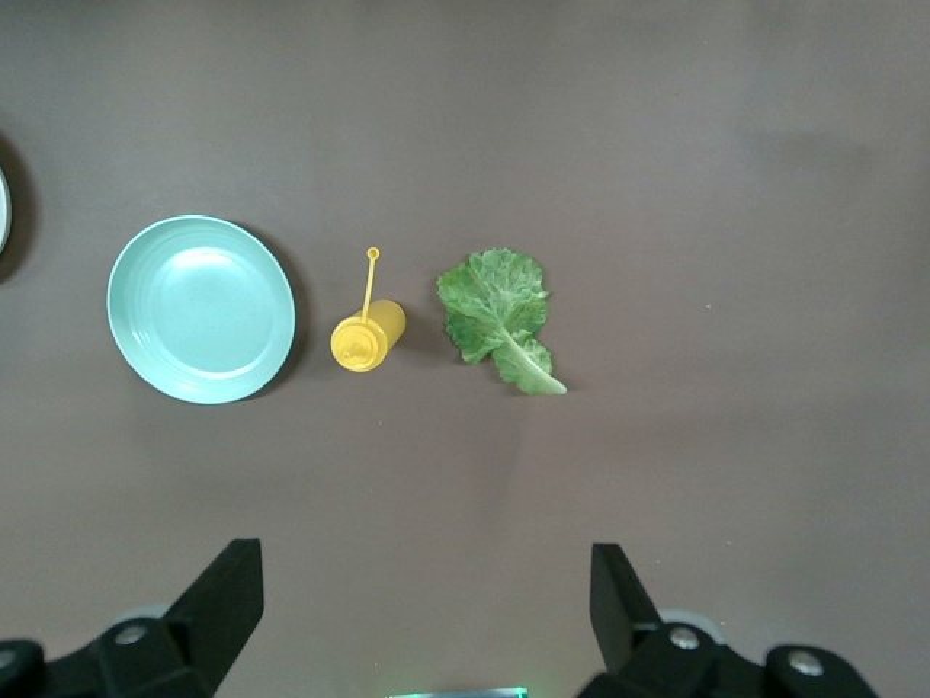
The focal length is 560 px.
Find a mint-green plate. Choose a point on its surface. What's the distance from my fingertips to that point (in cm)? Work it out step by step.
Where the fingertips would meet: pixel (431, 556), depth ≈ 16.4 cm
Mint-green plate: pixel (198, 294), depth ≈ 60.3 cm
Ahead = object depth - fingertip depth = 60.3 - 16.4 = 43.9 cm
Right of the fingertips ≈ -28.0 cm
Down from the fingertips ≈ -12.1 cm
Total distance = sqrt(ahead^2 + right^2 + down^2) = sqrt(43.9^2 + (-28.0)^2 + (-12.1)^2) = 53.5 cm
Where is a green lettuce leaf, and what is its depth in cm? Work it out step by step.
Position in the image: (491, 294)
Edge pixels: (485, 251), (509, 382)
Apparent size = sqrt((509 - 485)^2 + (382 - 251)^2) = 133 px
Physical size ≈ 14.0 cm
Depth = focal length * physical size / apparent size = 560 * 14.0 / 133 = 58.9 cm
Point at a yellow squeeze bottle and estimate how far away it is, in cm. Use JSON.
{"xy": [366, 335], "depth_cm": 46.2}
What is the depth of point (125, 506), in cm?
65.8
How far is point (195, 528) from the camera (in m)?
0.662
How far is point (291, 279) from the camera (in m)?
0.605
